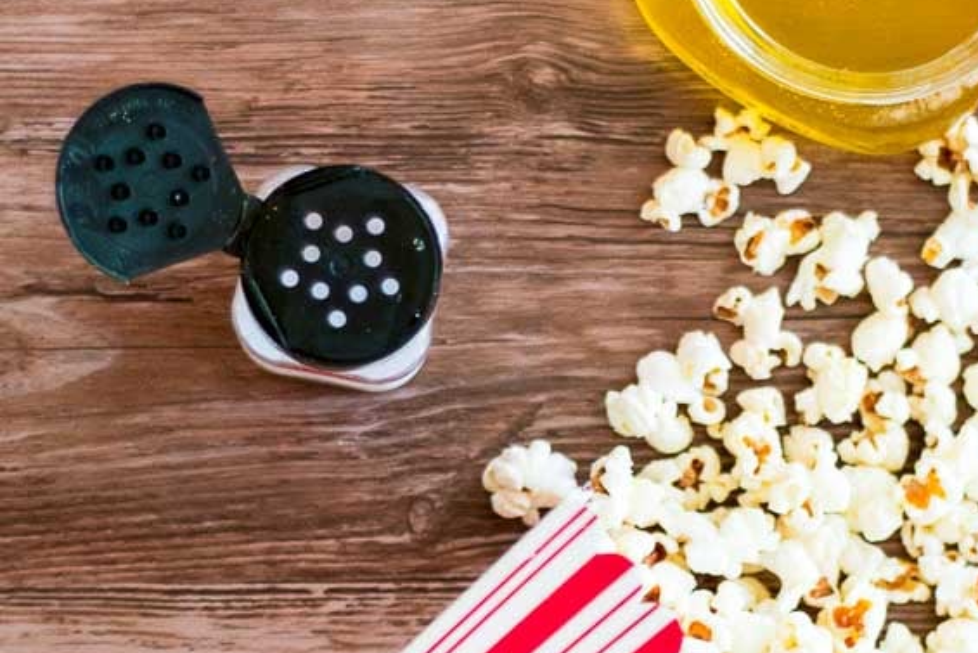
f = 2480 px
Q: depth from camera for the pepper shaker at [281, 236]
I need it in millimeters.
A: 505 millimeters
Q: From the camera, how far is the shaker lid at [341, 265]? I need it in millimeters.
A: 508 millimeters
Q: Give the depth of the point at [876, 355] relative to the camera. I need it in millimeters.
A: 557 millimeters
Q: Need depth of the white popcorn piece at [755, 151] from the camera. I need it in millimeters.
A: 558 millimeters
